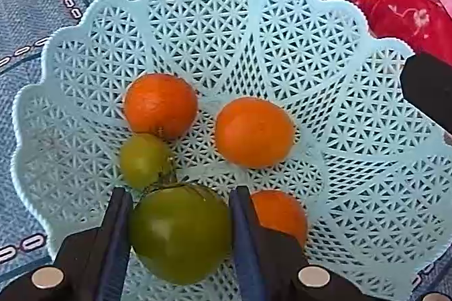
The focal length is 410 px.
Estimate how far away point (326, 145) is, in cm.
23.3
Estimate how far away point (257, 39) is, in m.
0.26
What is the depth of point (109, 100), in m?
0.23
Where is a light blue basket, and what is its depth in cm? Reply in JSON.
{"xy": [372, 170], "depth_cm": 20.8}
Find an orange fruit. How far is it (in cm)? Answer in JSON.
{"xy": [159, 103], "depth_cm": 20.8}
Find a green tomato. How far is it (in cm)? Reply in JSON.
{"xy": [178, 227], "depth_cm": 10.9}
